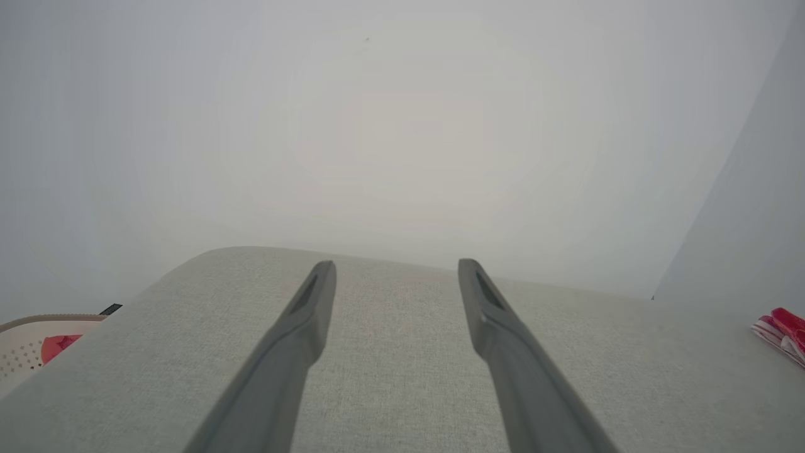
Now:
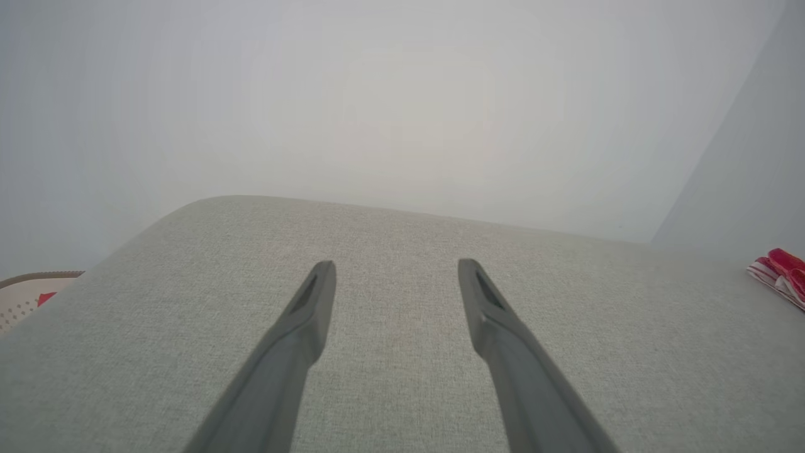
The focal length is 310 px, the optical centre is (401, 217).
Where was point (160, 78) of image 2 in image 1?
[180, 133]
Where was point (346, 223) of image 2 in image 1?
[352, 279]
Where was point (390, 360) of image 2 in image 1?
[395, 433]
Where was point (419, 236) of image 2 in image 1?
[424, 295]
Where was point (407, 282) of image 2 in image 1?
[412, 345]
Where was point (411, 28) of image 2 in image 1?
[417, 93]
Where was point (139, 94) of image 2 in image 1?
[159, 146]
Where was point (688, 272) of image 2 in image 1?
[692, 332]
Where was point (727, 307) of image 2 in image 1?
[732, 372]
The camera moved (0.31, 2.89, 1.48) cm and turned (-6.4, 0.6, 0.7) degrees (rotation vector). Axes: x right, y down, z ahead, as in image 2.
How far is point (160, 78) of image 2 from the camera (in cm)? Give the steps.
Same point in image 1: (180, 133)
Lens distortion: too large to triangulate
Estimated depth: about 51.3 cm
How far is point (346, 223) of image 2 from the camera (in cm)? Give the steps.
Same point in image 1: (352, 279)
Lens distortion: small
Without the rotation = (352, 279) rotated by (6.4, -0.6, -0.7) degrees = (350, 244)
Shift in y = 244 - 223 = 21 px
Pixels from centre = 244 - 217 = 27 px
Depth = (focal length * move down - pixels from centre * move ahead) / shift = (310 * 2.89 - 27 * 1.48) / 21 = (895.9 - 39.96) / 21 = 855.94 / 21 = 40.8 cm
